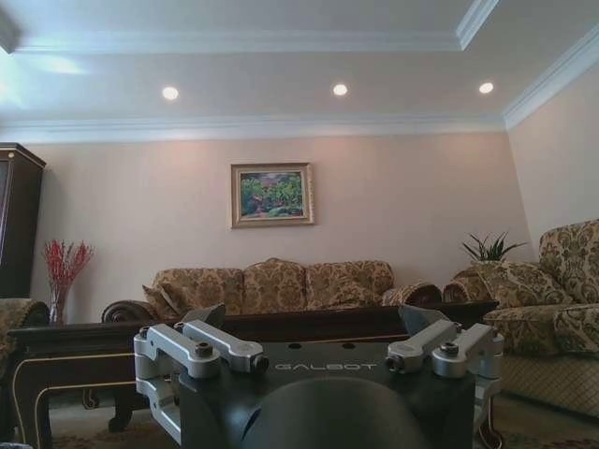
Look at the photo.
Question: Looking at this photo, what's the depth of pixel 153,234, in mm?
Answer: About 3220 mm

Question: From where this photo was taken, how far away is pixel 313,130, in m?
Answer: About 3.587 m

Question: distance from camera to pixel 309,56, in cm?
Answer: About 278.2 cm

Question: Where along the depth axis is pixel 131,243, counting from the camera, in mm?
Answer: About 3184 mm

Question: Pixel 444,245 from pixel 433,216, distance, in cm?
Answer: About 28.7 cm

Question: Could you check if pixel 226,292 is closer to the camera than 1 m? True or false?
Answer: False

